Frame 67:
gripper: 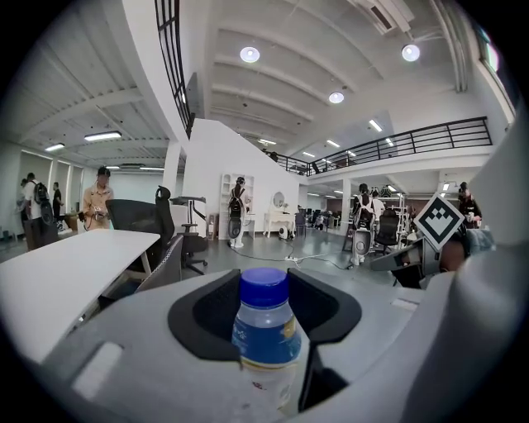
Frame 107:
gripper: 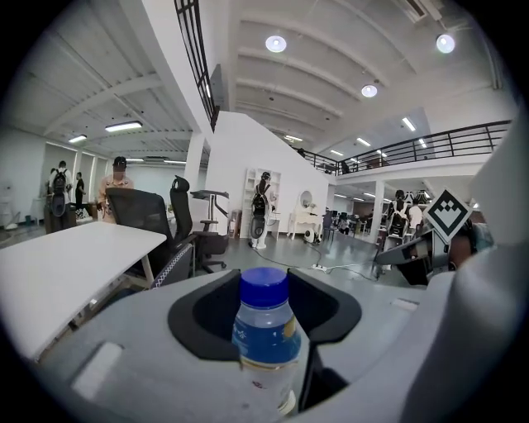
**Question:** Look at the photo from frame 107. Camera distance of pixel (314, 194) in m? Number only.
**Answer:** 4.1

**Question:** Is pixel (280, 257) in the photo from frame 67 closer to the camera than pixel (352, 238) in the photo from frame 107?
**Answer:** yes

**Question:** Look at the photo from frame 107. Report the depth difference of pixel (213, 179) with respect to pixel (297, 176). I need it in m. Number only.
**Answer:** -0.5

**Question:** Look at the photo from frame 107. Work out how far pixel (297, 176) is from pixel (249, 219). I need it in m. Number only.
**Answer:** 2.1

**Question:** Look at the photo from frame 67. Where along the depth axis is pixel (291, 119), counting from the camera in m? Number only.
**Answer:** 6.2

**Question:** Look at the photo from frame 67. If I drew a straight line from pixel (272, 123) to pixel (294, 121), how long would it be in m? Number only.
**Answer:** 1.3

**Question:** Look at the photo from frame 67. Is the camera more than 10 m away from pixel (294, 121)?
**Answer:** no

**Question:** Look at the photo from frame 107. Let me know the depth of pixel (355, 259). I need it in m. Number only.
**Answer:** 2.4

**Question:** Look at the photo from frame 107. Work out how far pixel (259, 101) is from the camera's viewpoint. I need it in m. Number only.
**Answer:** 5.2

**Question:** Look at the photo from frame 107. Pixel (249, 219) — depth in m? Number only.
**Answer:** 3.2

